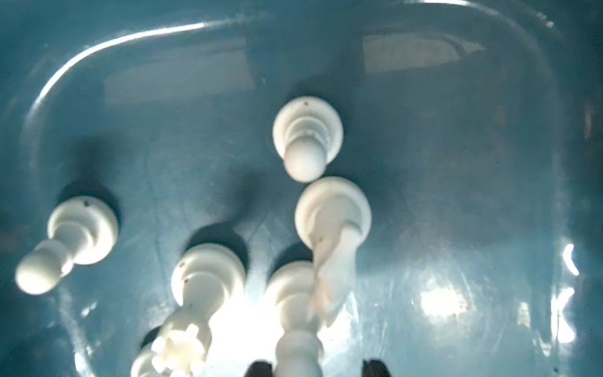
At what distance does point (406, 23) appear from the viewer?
0.09 meters

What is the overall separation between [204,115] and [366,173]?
0.04 meters

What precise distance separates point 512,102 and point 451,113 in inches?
0.55

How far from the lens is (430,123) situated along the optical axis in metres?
0.10

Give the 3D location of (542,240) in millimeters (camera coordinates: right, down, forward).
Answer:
(60, 12, 111)

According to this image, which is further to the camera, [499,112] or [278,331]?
[278,331]

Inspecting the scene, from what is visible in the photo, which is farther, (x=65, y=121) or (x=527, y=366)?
(x=527, y=366)

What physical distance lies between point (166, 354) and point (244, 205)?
0.03m

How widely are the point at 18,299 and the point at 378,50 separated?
0.337ft

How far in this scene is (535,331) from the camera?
0.395ft

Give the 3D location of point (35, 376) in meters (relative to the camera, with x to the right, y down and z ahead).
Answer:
(-0.067, 0.043, 0.121)

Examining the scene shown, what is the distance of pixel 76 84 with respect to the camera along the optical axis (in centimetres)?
10.1

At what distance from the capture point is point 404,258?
4.51 inches

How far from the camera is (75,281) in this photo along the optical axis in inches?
4.72

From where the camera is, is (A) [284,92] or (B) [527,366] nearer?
(A) [284,92]

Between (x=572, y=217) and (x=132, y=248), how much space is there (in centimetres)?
10.8

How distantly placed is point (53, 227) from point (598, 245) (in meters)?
0.13

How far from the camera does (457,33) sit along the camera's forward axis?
0.09 metres

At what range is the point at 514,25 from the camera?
91mm

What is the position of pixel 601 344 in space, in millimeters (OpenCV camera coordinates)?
(75, 36, 114)

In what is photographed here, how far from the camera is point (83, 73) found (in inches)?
3.91
